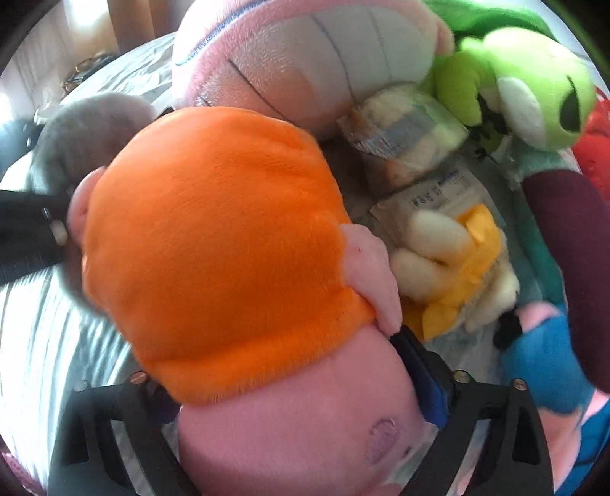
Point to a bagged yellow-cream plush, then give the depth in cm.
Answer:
(458, 267), 9.1 centimeters
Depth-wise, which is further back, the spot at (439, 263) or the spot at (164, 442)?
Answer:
spot at (439, 263)
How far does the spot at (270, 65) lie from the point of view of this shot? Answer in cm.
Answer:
6.4
